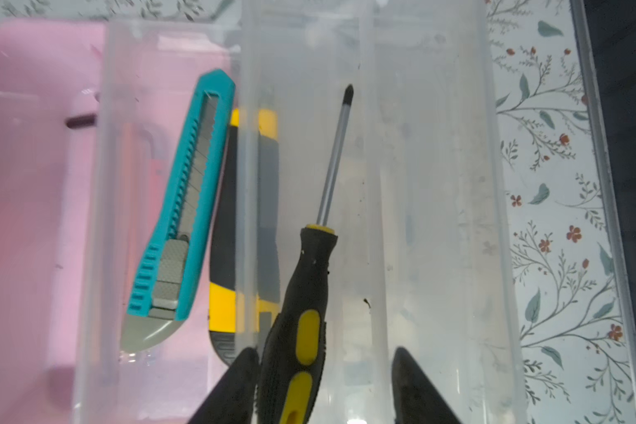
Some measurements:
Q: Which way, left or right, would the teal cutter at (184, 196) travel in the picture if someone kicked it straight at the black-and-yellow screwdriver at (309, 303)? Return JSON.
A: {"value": "right"}
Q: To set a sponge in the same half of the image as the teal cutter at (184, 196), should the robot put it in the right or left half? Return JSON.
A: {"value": "left"}
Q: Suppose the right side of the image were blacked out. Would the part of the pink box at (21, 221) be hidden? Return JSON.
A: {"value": "no"}
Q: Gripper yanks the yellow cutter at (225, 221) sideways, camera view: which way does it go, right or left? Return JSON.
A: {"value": "right"}
